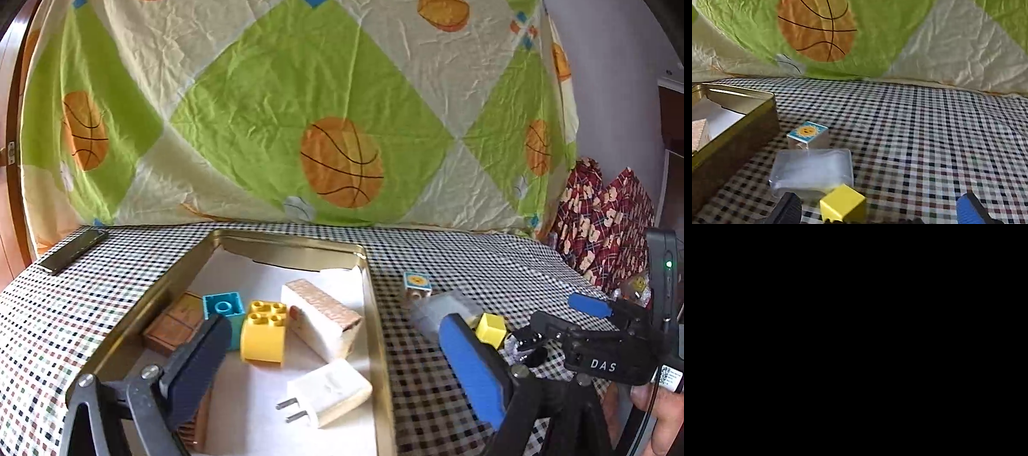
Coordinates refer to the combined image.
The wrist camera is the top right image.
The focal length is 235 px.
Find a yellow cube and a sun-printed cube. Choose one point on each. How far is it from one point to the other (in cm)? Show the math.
Yellow cube: at (842, 203), depth ≈ 17.3 cm
Sun-printed cube: at (807, 137), depth ≈ 24.3 cm
Difference across the image ≈ 6.9 cm
Depth difference = 24.3 - 17.3 = 7.0 cm
Distance = √(difference across the image² + depth difference²) = √(6.9² + 7.0²) = 9.8 cm
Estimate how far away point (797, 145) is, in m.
0.244
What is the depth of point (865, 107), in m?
0.376
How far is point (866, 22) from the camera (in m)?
0.385
